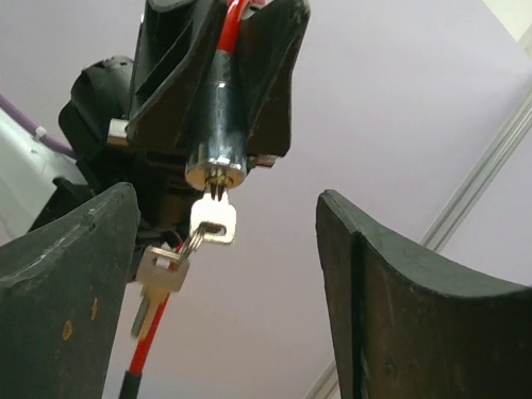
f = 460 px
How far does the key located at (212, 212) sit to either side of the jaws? 6 mm to the left
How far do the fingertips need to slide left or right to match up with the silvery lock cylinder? 3 mm to the left
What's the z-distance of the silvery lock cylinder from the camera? ~174 mm
